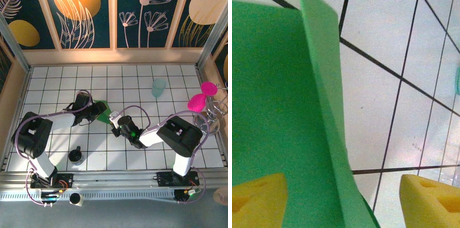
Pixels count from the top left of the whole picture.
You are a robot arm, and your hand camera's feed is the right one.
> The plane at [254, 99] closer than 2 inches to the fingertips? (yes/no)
No.
